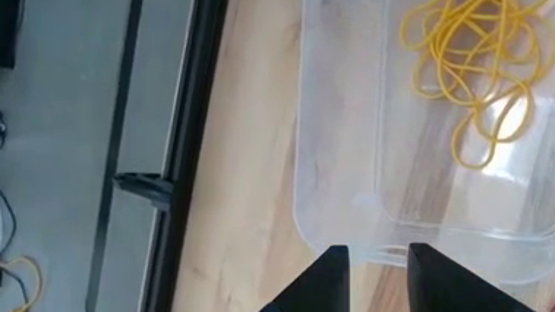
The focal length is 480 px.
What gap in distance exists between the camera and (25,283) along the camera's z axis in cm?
241.7

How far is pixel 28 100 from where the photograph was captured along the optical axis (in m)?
2.451

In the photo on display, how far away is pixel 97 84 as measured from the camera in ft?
6.920

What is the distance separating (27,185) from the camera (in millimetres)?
2438

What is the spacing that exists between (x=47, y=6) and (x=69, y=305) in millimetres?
1370

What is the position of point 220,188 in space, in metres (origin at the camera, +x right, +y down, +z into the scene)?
(-0.047, 0.028, 0.412)

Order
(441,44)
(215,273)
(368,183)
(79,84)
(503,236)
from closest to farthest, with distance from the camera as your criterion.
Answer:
1. (503,236)
2. (441,44)
3. (368,183)
4. (215,273)
5. (79,84)

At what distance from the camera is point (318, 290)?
7.9 centimetres

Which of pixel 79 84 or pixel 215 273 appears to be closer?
pixel 215 273

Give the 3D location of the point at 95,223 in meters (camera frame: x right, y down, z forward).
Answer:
(-0.755, 0.287, 2.088)

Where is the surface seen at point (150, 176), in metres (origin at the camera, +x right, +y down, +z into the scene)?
(-0.112, 0.019, 0.441)

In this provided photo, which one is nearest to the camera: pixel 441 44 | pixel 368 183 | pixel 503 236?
pixel 503 236

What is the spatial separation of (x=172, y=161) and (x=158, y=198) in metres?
0.034

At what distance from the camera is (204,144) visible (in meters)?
0.426

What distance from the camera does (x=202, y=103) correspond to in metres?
0.423

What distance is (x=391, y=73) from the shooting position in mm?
314

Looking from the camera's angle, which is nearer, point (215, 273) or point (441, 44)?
point (441, 44)

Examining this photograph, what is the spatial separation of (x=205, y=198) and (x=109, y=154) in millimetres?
1738

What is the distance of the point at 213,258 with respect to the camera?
1.358 ft

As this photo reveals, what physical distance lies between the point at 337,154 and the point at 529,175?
0.131 m

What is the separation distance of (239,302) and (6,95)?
2.588 meters

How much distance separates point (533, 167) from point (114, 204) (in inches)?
76.17
